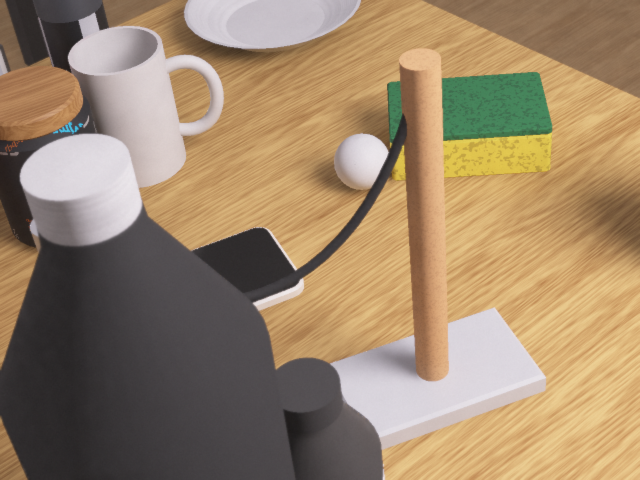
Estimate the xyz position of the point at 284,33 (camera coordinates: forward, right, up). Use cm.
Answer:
(95.0, -3.1, 18.1)

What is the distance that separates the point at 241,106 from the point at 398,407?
35.6 cm

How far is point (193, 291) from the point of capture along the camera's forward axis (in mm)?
319

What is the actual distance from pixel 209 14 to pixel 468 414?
1.664 ft

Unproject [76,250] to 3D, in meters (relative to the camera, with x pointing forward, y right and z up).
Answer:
(0.295, -0.066, -0.003)

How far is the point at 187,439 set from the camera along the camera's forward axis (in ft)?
1.03

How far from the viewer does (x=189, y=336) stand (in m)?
0.31

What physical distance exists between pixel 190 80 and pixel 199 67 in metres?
0.14

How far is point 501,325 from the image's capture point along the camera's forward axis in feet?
2.11

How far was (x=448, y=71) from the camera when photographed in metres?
0.89

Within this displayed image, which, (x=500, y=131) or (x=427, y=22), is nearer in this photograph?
(x=500, y=131)

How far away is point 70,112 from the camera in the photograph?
705mm

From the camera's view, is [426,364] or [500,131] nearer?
[426,364]

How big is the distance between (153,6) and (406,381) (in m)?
2.43

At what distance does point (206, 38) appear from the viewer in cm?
92.0

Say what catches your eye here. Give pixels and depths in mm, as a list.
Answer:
- sponge (487,125): 757 mm
- mug (140,97): 760 mm

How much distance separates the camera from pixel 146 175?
800mm

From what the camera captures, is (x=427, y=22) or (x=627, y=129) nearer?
(x=627, y=129)
